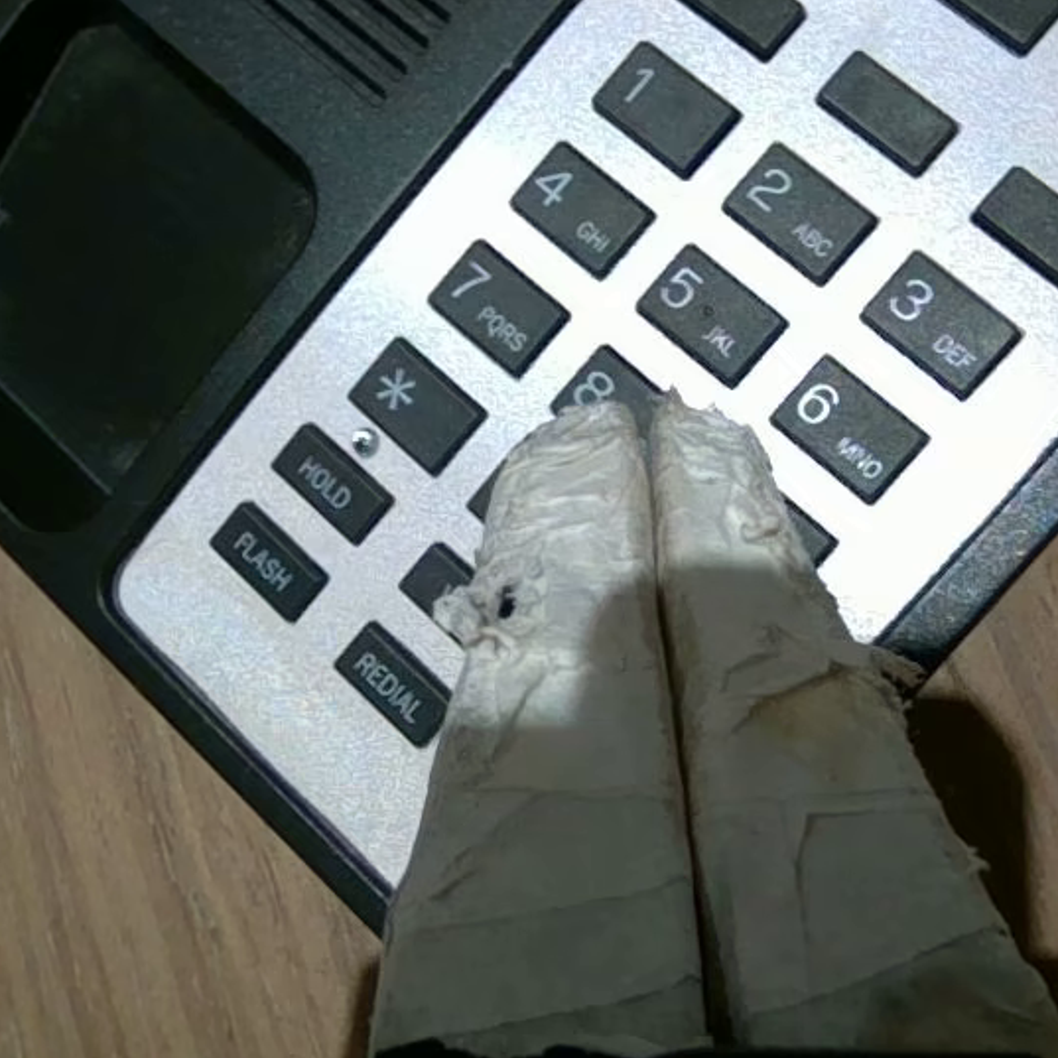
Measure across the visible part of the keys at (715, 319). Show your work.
True span ~ 1.4 cm
Opposite edges: (662, 275), (759, 356)
Span in the image = sqrt((759 - 662)**2 + (356 - 275)**2) = 126 px
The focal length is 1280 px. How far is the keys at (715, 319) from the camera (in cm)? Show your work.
Depth = focal length * true span / span in the image = 1280 * 1.4 / 126 = 14.2 cm
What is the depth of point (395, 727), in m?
0.15
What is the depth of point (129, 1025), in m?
0.18
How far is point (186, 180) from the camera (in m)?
0.17
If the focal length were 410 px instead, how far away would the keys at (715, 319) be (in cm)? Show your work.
Depth = focal length * true span / span in the image = 410 * 1.4 / 126 = 4.6 cm
